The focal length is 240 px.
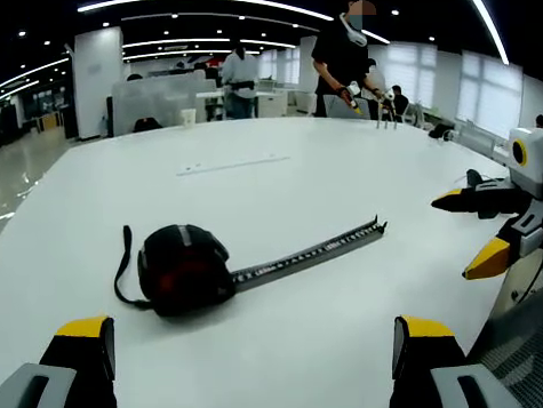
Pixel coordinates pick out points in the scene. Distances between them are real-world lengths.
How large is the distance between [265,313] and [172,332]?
0.099 metres

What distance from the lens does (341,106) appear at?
1472 millimetres

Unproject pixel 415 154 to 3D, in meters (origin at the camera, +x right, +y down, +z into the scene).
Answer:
(0.607, -0.208, 0.876)

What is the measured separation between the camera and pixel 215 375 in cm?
16.9

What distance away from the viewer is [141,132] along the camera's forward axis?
3.286 feet

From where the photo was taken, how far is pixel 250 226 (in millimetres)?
369

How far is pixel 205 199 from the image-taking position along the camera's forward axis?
438 mm

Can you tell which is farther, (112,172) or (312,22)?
(312,22)

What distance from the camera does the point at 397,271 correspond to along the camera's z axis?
0.954ft

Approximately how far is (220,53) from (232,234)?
6563 mm

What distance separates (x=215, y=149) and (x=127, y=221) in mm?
427

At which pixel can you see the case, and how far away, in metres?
(182, 266), 0.187 metres

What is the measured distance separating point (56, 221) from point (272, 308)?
446 millimetres

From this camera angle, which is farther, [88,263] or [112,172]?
[112,172]

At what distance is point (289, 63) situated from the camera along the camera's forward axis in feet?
18.666

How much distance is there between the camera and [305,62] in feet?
18.230

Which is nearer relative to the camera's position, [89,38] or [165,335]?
[165,335]

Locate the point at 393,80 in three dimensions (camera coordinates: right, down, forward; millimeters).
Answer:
(3316, -3326, 5315)
